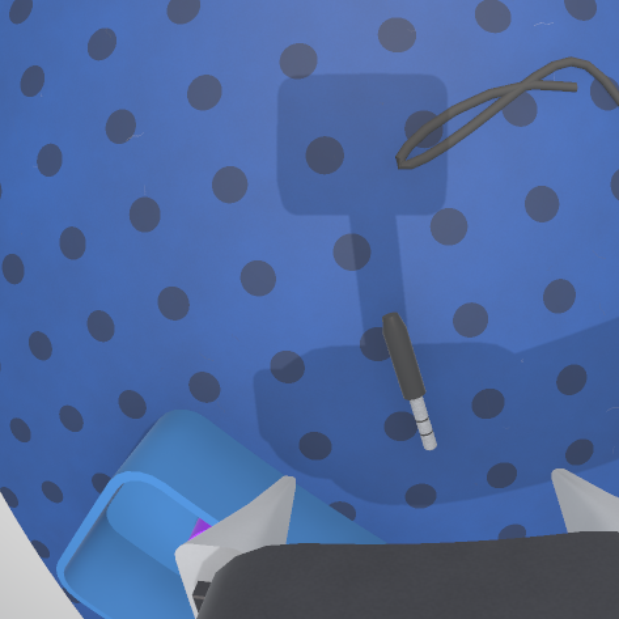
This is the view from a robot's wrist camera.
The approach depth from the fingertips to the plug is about 7 cm.
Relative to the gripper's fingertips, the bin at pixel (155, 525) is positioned 14 cm to the left, 9 cm down and 8 cm forward.
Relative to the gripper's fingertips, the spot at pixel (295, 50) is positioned 5 cm to the left, 15 cm up and 8 cm forward.
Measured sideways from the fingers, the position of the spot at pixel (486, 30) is 3 cm to the right.
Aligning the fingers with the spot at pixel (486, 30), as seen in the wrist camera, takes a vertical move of 16 cm up.
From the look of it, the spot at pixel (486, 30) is 19 cm from the camera.
